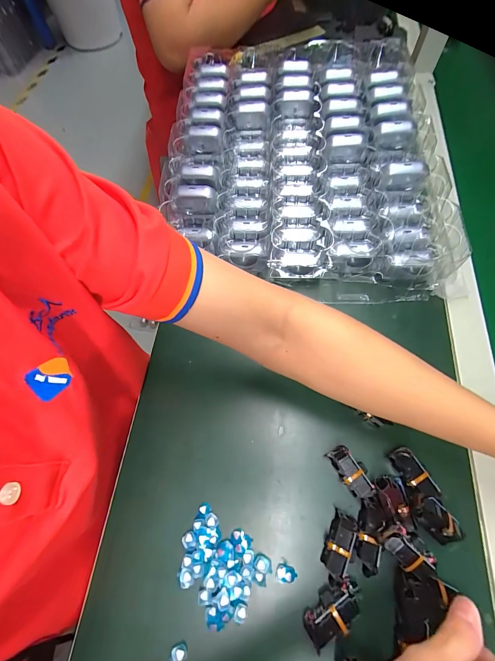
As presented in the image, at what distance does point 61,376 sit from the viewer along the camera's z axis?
186 millimetres

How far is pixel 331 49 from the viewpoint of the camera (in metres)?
0.500

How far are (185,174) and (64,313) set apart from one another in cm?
28.1

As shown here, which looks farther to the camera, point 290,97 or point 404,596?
point 290,97

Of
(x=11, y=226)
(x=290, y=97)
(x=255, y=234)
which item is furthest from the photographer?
(x=290, y=97)

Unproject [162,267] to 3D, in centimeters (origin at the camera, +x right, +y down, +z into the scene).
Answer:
(-5.0, -3.7, 17.2)

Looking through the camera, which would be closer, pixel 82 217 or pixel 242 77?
pixel 82 217

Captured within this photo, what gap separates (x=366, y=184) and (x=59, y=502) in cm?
47.3

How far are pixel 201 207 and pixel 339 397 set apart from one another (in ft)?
0.952

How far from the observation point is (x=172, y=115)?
28.73 inches

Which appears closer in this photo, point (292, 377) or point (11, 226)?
point (11, 226)

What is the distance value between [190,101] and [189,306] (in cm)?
41.1

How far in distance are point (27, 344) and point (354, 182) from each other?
0.423m

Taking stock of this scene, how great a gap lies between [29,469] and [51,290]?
0.108 m

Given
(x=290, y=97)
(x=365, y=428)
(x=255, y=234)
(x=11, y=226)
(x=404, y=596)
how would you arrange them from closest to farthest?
1. (x=11, y=226)
2. (x=404, y=596)
3. (x=365, y=428)
4. (x=255, y=234)
5. (x=290, y=97)

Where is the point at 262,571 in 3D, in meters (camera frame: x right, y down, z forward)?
(0.013, 0.213, 0.260)

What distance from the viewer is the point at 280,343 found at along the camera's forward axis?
22.6cm

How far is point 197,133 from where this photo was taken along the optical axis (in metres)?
0.419

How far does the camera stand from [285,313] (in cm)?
21.6

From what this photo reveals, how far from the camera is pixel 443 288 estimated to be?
35.4 centimetres

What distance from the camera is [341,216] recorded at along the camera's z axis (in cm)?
38.4

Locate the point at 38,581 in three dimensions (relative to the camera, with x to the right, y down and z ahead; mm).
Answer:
(-152, 183, 215)

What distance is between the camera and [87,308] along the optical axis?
0.191 meters
